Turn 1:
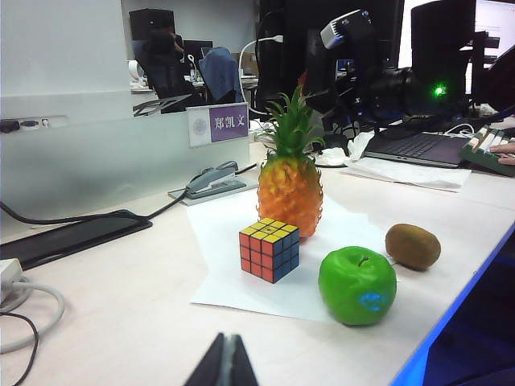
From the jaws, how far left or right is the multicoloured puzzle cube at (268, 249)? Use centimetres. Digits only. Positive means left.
-1.2
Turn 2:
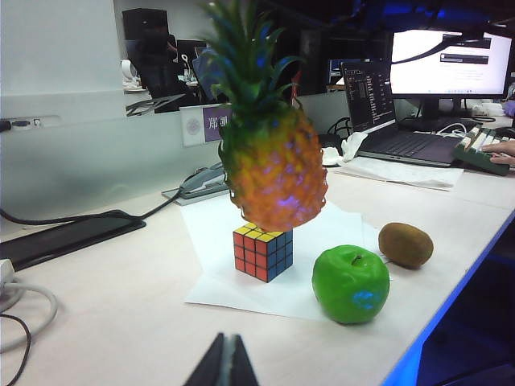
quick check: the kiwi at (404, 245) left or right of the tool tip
right
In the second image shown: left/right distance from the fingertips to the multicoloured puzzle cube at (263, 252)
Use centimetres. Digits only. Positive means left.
-0.5
